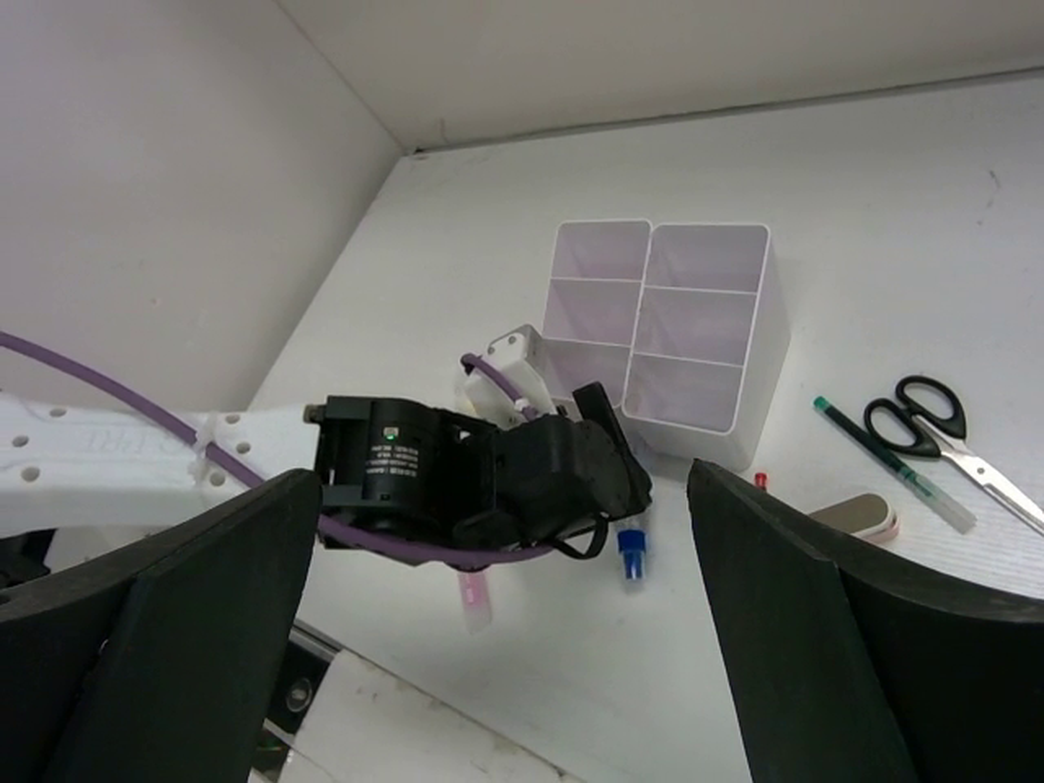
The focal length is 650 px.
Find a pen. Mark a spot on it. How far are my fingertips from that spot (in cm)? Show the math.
Where the fingertips would meet: pixel (502, 479), depth: about 14.9 cm
Pen: pixel (963, 521), depth: about 43.4 cm
Ahead = object depth - fingertip depth = 43.4 - 14.9 = 28.5 cm
Right of the fingertips: about 30.3 cm
Down from the fingertips: about 6.6 cm
Distance = sqrt(ahead^2 + right^2 + down^2) = sqrt(28.5^2 + 30.3^2 + 6.6^2) = 42.1 cm
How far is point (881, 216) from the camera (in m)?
0.586
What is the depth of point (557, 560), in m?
0.569
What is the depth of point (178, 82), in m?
0.838
